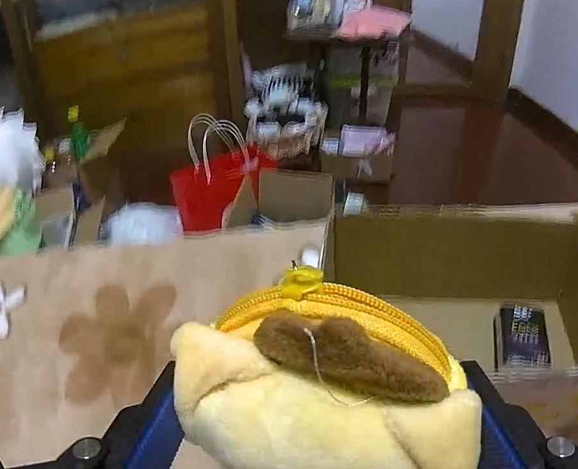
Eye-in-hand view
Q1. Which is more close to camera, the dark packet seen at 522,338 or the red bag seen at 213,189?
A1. dark packet

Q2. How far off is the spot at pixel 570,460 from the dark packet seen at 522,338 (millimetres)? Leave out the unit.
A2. 282

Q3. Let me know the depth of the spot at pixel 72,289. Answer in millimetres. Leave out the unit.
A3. 404

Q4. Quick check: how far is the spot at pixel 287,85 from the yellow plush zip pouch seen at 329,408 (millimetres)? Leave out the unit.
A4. 1304

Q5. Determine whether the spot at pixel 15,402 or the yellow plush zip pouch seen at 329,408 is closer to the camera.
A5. yellow plush zip pouch seen at 329,408

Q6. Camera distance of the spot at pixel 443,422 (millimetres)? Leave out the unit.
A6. 76

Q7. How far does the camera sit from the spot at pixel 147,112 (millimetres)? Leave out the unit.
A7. 1309

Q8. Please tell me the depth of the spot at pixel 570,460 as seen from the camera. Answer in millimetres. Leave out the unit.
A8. 54

